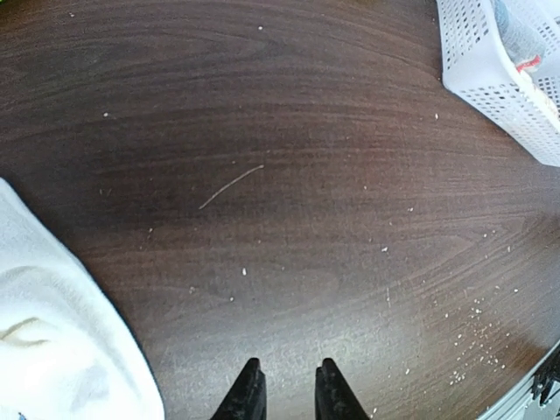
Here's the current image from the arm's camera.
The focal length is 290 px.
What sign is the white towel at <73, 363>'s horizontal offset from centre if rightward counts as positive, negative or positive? negative
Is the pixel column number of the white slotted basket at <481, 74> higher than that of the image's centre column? yes
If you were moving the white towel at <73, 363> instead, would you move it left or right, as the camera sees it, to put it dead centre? right
